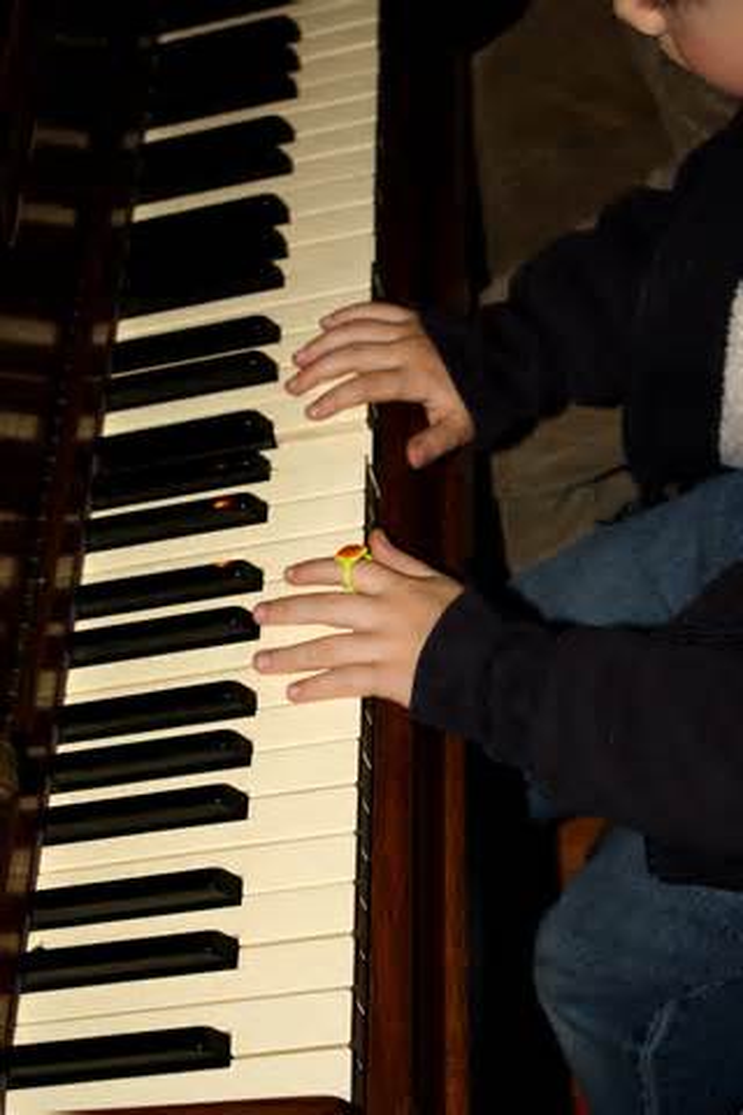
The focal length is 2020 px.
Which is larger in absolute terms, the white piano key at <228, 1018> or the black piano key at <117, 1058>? Between the white piano key at <228, 1018> and the black piano key at <117, 1058>, the one that would be longer end to end is the white piano key.
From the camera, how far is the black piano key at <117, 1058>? Looking through the camera, the black piano key at <117, 1058> is about 33.7 in away.
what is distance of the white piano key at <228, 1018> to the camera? The photo places the white piano key at <228, 1018> at a depth of 33.7 in.
